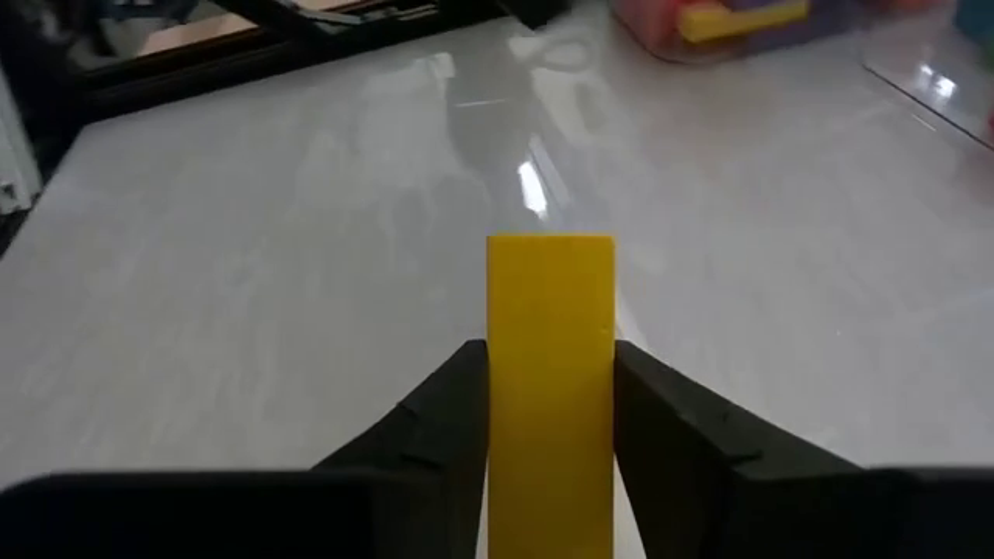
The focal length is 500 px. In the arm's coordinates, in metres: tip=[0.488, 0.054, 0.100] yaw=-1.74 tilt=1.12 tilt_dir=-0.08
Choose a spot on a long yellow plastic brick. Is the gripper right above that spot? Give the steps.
Long yellow plastic brick: pixel (552, 357)
Going straight down, the gripper lands at: (544, 364)
Offset right in the image ≈ 0.002 m
Offset up in the image ≈ -0.006 m
Image right, in the arm's axes = (cos(yaw), sin(yaw)) = (cos(-1.74), sin(-1.74)) = (-0.168, -0.986)
Image up, in the arm's axes = (-sin(yaw), cos(yaw)) = (0.986, -0.168)
Move = offset right × image right + offset up × image up = 0.002 × (-0.168, -0.986) + (-0.006) × (0.986, -0.168) = (-0.006, -0.001) m
New position = tip + move = (0.488, 0.054) + (-0.006, -0.001) = (0.482, 0.053) m
Distance to move = √((-0.006)² + (-0.001)²) = 0.006 m
Lined up (within 0.02 m)? 0.006 < 0.02, so yes
